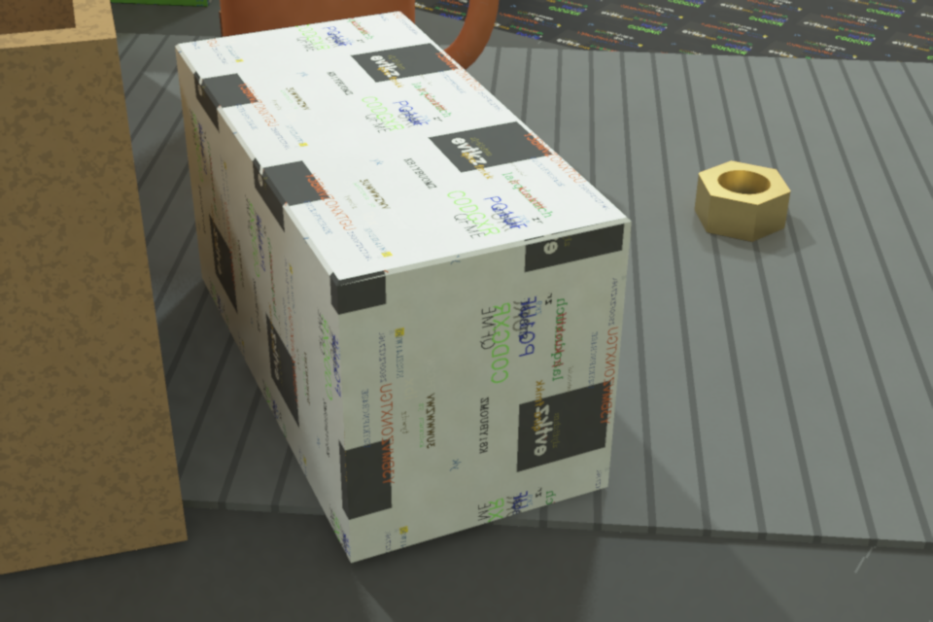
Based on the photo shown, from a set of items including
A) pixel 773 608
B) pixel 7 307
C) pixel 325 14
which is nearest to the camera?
pixel 7 307

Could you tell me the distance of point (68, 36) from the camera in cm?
23.6

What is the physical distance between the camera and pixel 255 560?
0.983 feet

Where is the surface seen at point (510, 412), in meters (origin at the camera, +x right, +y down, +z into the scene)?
(0.010, 0.022, 0.292)

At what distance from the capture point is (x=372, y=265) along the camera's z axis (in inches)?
10.24

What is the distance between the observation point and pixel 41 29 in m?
0.52

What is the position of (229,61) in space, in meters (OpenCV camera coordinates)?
(-0.061, -0.065, 0.344)

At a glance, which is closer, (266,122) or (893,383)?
(266,122)

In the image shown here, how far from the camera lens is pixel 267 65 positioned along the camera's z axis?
0.34 m

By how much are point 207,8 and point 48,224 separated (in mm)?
359

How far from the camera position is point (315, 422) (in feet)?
0.98

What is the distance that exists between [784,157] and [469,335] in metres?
0.23

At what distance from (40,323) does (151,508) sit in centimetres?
5.4

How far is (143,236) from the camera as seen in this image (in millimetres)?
258

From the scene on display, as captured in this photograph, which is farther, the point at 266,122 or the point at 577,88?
the point at 577,88

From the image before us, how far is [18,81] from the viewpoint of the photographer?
0.23m

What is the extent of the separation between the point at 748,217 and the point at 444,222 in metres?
0.17
